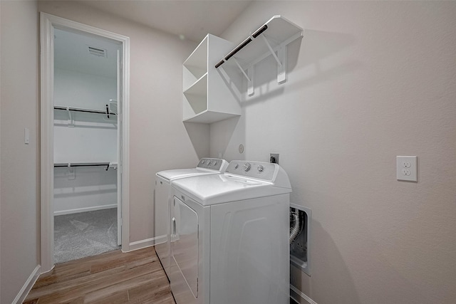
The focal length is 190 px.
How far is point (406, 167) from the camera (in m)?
0.87
